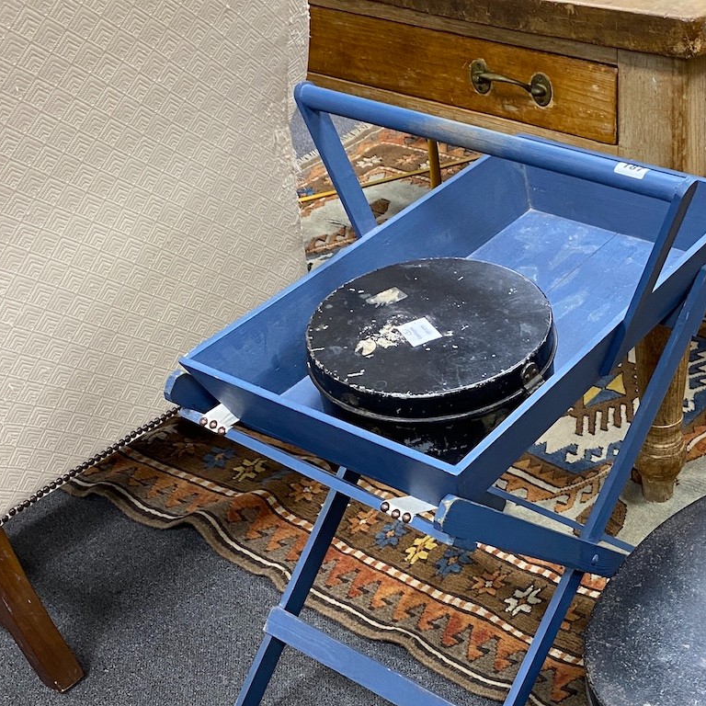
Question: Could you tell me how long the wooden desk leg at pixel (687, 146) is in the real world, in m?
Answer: 0.58

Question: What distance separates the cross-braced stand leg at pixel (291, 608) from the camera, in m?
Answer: 2.15

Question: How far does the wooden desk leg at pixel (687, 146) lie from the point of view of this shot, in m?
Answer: 2.00

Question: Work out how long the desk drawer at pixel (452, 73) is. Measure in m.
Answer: 0.45

